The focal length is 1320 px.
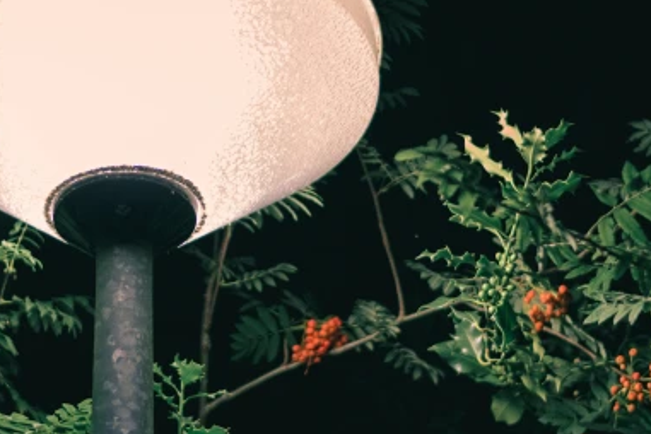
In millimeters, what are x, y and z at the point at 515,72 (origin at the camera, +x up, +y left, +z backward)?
(528, -693, -4806)

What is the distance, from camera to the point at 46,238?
4.19 metres

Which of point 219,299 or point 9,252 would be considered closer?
point 9,252

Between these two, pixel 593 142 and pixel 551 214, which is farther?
pixel 593 142

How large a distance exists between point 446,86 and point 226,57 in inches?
107

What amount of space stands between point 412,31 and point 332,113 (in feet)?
6.96

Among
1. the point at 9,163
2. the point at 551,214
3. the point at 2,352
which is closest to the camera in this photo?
the point at 9,163

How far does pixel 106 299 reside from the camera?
199cm

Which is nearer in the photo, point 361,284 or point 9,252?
point 9,252

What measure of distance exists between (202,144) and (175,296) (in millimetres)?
2330

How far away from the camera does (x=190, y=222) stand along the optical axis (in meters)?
2.15

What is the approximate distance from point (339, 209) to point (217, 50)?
7.98ft

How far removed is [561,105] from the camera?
477cm

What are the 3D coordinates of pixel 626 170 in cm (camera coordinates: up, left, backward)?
(10, -66, -288)

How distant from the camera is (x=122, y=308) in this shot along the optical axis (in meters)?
1.97

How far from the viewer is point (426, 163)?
3.44 m

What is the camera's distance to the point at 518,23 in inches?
190

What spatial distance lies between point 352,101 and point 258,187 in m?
0.23

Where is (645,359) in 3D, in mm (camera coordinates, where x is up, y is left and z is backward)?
(-385, -864, -3596)

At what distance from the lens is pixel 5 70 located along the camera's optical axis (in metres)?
2.10

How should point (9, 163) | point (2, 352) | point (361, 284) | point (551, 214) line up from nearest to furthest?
point (9, 163)
point (551, 214)
point (2, 352)
point (361, 284)

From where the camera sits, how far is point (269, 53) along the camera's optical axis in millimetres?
2132

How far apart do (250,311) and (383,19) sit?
102 cm
